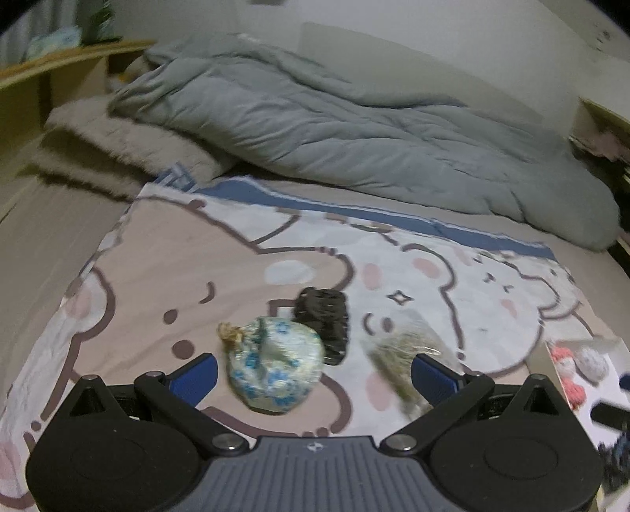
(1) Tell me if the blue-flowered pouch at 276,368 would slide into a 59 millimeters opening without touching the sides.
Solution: no
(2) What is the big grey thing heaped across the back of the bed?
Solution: It's a thick, puffy grey comforter, bunched up in a heap.
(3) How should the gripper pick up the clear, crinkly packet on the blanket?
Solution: Close on it gently and squeeze only as much as needed, since the thin packaging could crush or tear.
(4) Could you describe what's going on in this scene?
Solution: A black gripper with blue pads is positioned over a bed covered with a cartoon animal print. A few small items lie on the print, including a shiny flowered pouch, a dark brown textured object and a clear packet. Behind them are a rumpled grey comforter and some fluffy cushions, with an open box of small things off to the right.
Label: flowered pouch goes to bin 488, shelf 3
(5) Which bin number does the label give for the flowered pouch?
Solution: The label gives bin 488.
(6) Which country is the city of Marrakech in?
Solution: Morocco
